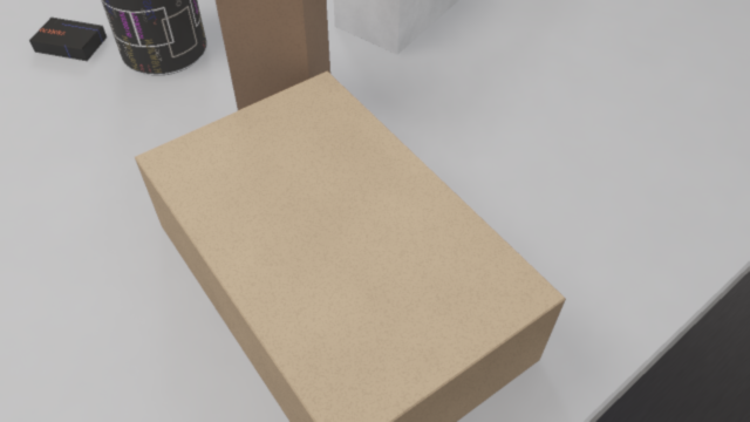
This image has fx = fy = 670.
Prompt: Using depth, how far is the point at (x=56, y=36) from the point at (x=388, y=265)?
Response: 401 millimeters

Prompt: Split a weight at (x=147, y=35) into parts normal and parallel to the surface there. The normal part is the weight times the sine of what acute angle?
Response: 0 degrees

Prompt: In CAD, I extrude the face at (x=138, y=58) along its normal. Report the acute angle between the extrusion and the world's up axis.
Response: 90 degrees

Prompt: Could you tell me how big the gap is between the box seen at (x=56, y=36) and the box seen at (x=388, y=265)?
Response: 206 millimeters

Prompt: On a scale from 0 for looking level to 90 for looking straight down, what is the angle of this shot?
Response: 51 degrees

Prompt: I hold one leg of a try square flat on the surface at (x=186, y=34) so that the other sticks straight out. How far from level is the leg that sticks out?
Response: 0 degrees

